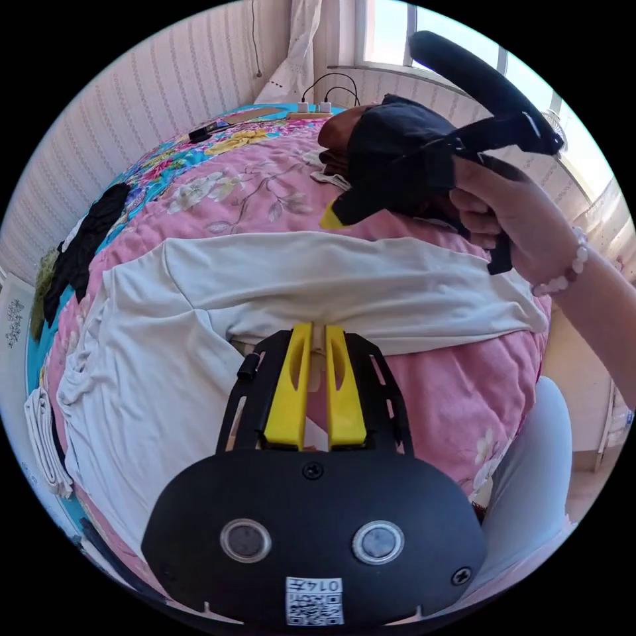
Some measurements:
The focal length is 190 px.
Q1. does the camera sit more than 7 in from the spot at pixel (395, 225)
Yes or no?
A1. Yes.

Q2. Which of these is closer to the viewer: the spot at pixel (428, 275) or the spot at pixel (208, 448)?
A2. The spot at pixel (208, 448), I think.

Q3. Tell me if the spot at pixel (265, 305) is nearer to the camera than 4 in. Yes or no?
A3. No.

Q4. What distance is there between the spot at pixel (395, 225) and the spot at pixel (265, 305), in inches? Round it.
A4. Somewhere around 8 in.

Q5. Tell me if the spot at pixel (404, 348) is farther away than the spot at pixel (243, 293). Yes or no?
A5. No.

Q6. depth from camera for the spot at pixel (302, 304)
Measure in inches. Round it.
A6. Looks like 8 in.

